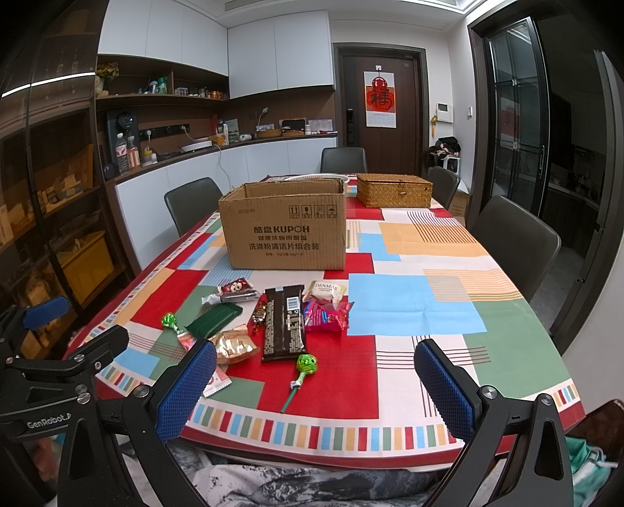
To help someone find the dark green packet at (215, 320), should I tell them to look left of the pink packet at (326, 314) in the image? yes
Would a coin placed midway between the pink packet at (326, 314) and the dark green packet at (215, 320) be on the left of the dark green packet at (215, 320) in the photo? no
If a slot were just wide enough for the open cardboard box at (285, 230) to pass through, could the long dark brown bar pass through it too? yes
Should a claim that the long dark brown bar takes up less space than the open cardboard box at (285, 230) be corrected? no
